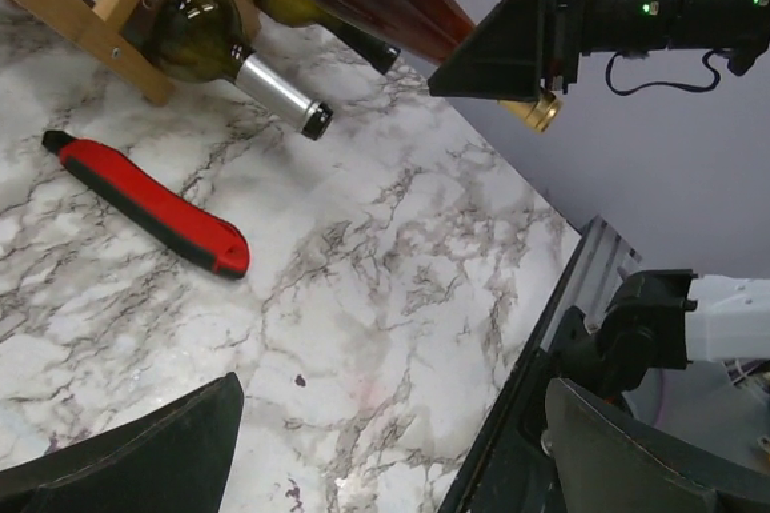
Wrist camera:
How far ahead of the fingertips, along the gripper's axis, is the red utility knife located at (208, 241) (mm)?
197
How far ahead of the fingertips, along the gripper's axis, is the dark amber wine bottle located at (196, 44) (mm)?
292
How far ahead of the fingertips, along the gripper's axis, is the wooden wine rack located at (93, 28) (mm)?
226
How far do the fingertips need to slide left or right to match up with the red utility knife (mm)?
left by 138
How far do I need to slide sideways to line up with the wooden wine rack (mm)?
left by 170
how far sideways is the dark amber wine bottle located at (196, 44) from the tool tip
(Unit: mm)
left by 143
